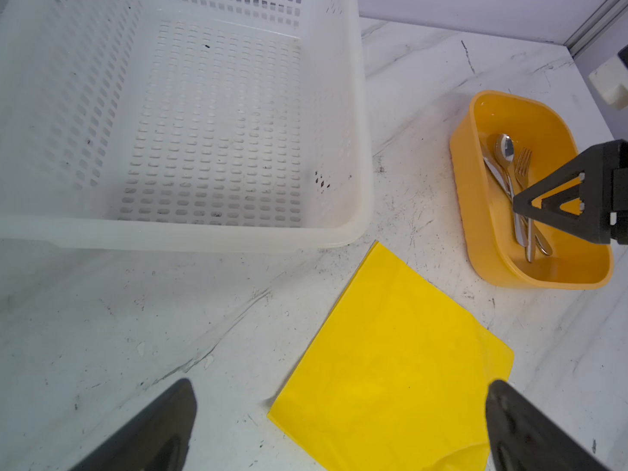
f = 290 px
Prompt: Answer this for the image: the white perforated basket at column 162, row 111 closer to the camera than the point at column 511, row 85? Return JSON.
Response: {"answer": true}

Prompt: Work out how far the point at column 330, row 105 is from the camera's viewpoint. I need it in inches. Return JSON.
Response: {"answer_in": 11.9}

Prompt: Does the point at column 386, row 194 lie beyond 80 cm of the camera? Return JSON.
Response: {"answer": false}

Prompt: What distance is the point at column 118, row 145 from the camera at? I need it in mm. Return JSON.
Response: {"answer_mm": 310}

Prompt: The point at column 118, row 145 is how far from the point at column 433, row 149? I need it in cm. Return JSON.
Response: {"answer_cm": 37.1}

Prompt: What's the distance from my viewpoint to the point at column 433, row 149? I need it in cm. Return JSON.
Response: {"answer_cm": 39.3}

